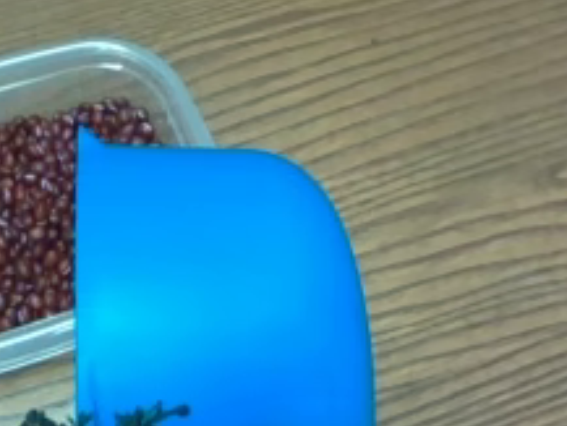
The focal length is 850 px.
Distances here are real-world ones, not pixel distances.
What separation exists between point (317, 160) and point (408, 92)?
60mm

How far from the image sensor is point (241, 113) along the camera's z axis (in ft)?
1.362

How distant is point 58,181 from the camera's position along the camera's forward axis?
34.0 centimetres

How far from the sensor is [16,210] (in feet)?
1.084

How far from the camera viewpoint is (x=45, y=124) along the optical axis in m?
0.351

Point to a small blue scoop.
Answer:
[228,341]

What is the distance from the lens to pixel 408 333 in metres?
0.390

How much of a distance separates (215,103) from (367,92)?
2.94 inches

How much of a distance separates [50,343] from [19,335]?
0.48 inches

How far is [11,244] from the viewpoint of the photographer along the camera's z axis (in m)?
0.325

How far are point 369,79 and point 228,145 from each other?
0.079m

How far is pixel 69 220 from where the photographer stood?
334mm

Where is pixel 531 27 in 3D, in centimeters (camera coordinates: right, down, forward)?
(12.3, -9.5, 45.7)

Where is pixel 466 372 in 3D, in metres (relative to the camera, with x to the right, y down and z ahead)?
(0.075, 0.067, 0.388)

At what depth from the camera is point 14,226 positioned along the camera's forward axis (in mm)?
328
